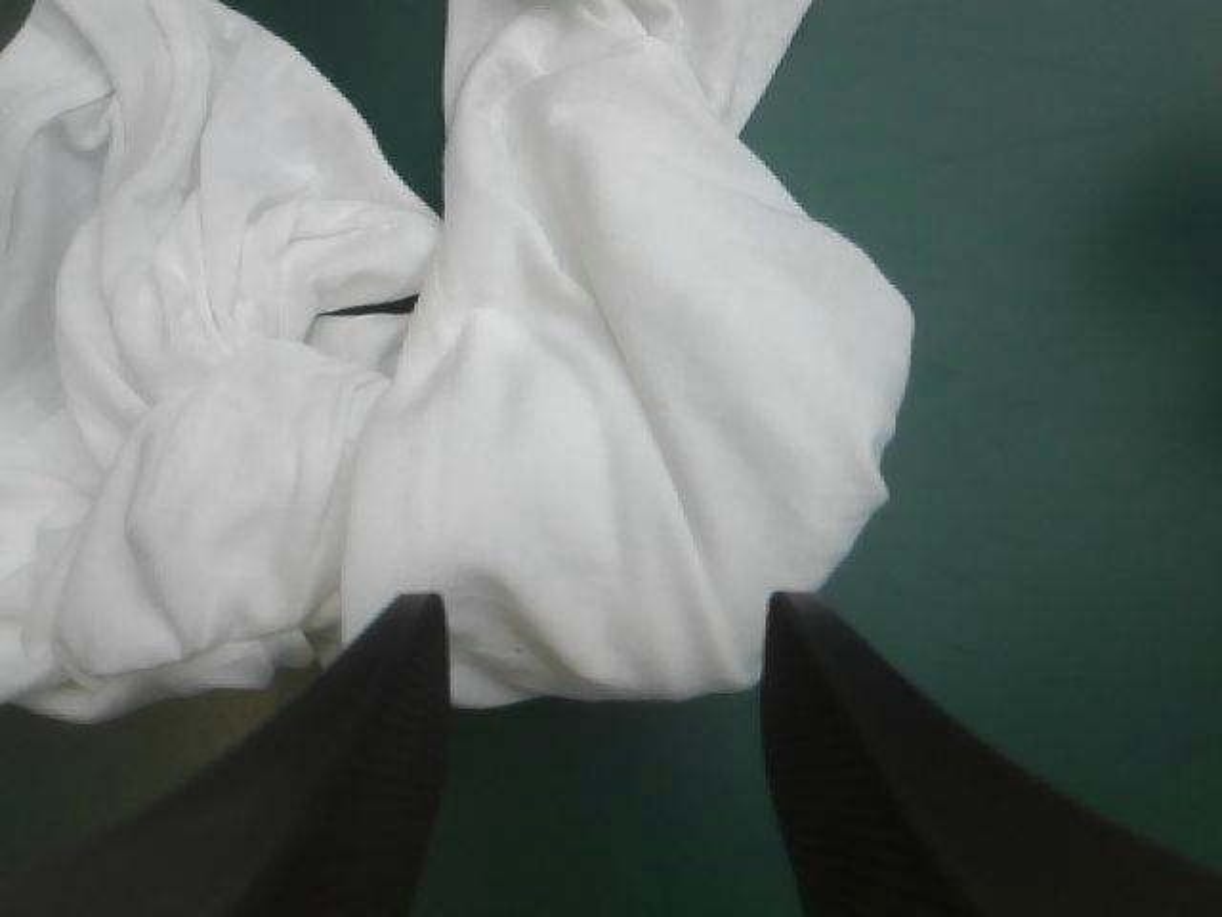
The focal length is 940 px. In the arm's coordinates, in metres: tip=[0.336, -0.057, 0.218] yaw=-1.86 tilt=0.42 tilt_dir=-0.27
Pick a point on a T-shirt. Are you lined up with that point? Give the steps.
T-shirt: at (573, 423)
Where the gripper would land: (616, 578)
Gap right in the image ~ -0.009 m
Gap up in the image ~ 0.034 m
Image right, in the arm's axes = (cos(yaw), sin(yaw)) = (cos(-1.86), sin(-1.86)) = (-0.285, -0.958)
Image up, in the arm's axes = (-sin(yaw), cos(yaw)) = (0.958, -0.285)
Move = gap right * image right + gap up * image up = -0.009 * (-0.285, -0.958) + 0.034 * (0.958, -0.285) = (0.035, -0.001) m
New position = tip + move = (0.336, -0.057) + (0.035, -0.001) = (0.371, -0.058) m
Distance to move = sqrt(0.035**2 + (-0.001)**2) = 0.035 m
Lined up (within 0.02 m)? 0.035 >= 0.02, so no
